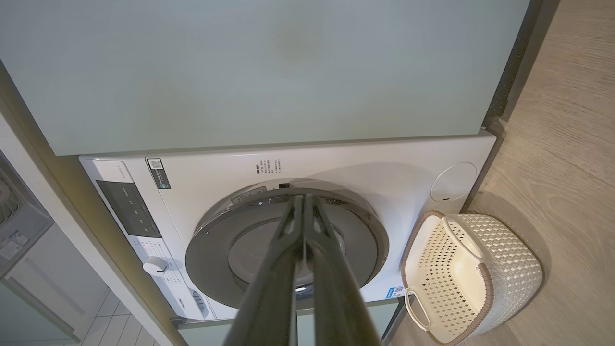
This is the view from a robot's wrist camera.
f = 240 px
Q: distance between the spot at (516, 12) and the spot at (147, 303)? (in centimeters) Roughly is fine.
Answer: 99 cm.
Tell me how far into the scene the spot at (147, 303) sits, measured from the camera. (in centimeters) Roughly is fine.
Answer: 60 cm.
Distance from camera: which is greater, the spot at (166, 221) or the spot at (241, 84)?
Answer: The spot at (166, 221).
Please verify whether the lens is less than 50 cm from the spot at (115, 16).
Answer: Yes.
